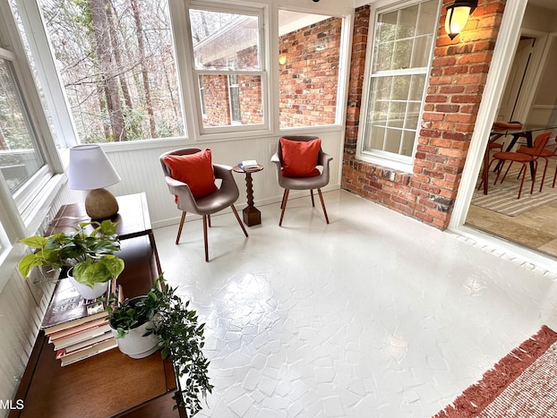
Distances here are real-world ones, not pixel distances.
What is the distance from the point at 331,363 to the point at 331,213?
1.88m

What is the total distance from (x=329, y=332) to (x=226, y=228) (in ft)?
5.05

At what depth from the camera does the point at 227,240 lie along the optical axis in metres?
2.57

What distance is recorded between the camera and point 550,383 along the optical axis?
4.19 ft

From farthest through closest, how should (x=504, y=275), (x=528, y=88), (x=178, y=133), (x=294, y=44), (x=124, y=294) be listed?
(x=528, y=88)
(x=294, y=44)
(x=178, y=133)
(x=504, y=275)
(x=124, y=294)

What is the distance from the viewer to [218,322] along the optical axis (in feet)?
5.47

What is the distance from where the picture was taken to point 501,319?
64.5 inches

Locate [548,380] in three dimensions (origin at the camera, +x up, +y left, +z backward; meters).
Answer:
(-0.79, -1.25, -1.29)

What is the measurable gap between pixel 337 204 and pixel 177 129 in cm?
193

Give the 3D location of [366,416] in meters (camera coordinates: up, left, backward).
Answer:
(-0.88, -0.37, -1.18)

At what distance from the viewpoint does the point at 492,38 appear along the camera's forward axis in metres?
2.05

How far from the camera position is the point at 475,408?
3.91 ft

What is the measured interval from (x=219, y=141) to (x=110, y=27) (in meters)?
1.24

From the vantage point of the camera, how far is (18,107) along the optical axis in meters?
1.50

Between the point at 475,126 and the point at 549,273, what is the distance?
1220mm

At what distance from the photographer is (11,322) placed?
88 centimetres

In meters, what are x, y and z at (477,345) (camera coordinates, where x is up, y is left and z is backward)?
(-0.72, -1.06, -1.48)

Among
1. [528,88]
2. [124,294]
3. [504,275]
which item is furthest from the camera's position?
[528,88]

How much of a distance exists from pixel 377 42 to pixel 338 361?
10.3 ft

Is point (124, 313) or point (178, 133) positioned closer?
point (124, 313)

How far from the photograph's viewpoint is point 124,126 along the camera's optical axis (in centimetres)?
248

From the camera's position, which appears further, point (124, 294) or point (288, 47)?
point (288, 47)
